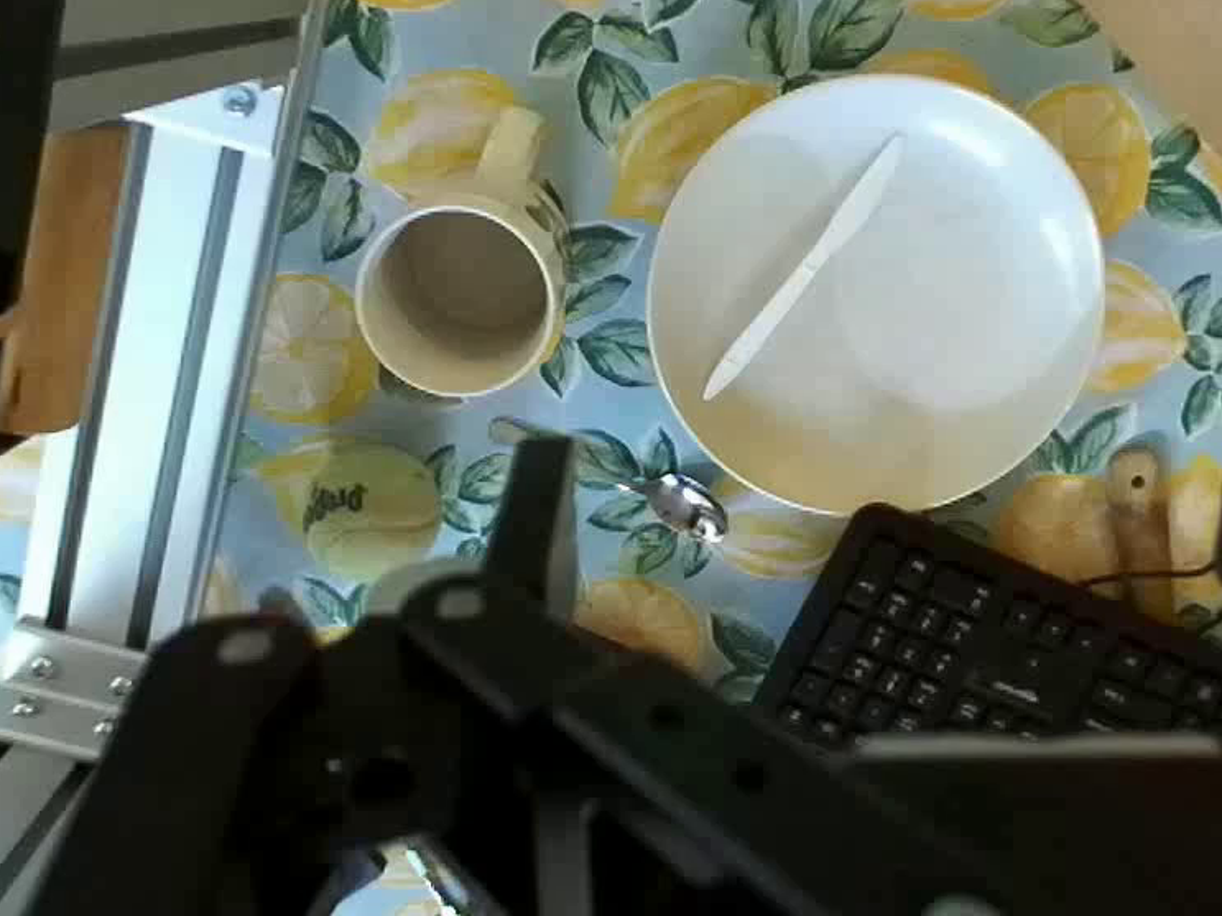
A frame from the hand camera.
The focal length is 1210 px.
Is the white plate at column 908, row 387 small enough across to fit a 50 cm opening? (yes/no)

Yes

